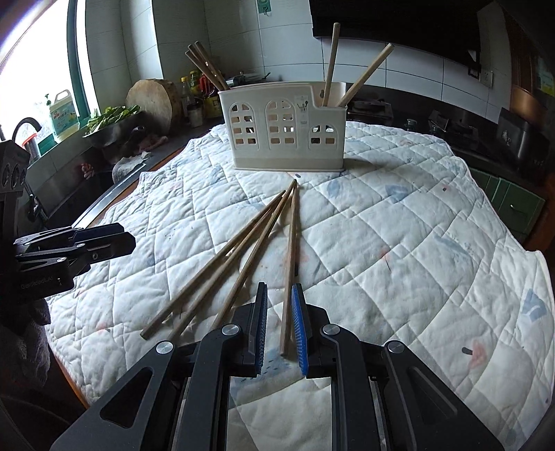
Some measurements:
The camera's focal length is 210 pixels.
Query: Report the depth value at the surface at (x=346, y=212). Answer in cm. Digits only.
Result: 24.8
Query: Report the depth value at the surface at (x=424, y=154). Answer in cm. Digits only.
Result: 37.0
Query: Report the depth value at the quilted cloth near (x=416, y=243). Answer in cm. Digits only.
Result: 20.0
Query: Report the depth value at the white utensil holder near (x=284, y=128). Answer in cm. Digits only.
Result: 28.9
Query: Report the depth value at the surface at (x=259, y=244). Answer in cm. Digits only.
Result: 21.3
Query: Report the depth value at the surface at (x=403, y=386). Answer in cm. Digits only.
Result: 4.5
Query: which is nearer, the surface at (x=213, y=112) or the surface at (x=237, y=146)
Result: surface at (x=237, y=146)
